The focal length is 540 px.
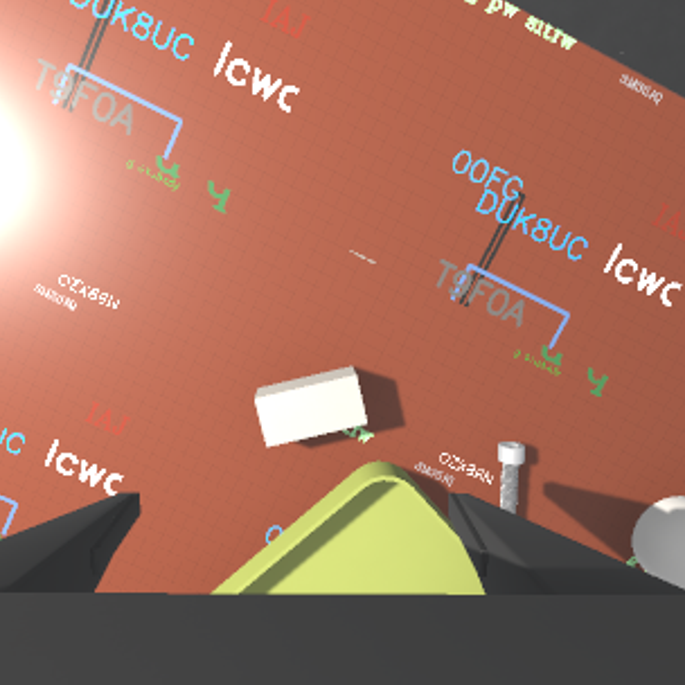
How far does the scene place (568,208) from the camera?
0.324 meters

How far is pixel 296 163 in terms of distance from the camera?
30.8cm

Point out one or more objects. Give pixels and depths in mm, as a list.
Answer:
- block (309, 406): 303 mm
- bolt (510, 472): 334 mm

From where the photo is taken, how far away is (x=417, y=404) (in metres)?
0.335

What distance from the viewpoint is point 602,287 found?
0.333 meters

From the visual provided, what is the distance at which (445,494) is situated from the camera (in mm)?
345

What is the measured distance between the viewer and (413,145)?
0.312m

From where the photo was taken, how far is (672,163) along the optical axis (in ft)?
1.066

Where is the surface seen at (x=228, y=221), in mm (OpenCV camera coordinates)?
(-68, -71, 310)

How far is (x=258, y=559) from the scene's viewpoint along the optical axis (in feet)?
1.092
